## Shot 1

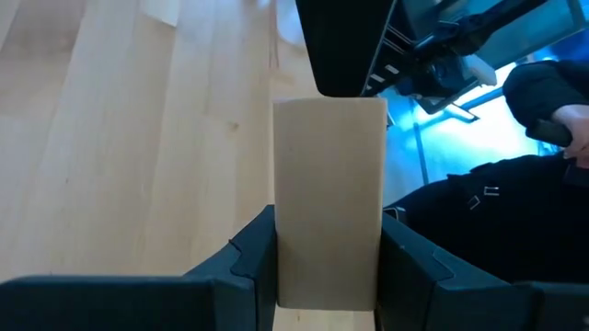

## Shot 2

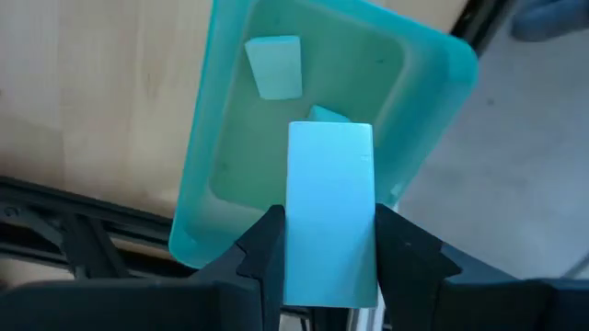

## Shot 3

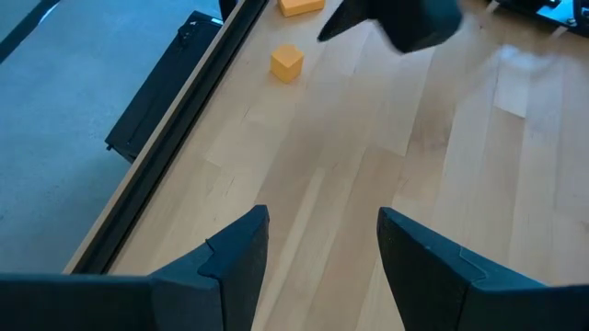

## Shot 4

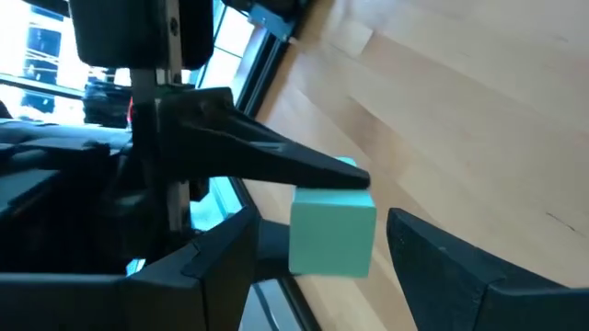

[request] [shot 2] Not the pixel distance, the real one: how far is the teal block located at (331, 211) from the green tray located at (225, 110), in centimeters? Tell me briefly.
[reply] Close to 13.4 centimetres.
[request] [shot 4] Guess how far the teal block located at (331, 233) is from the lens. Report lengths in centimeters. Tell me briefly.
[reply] Close to 10.4 centimetres.
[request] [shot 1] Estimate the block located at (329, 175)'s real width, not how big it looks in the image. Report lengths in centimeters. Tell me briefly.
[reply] About 3.1 centimetres.
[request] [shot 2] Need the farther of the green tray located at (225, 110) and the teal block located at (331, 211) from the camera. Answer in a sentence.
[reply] The green tray, it's more distant.
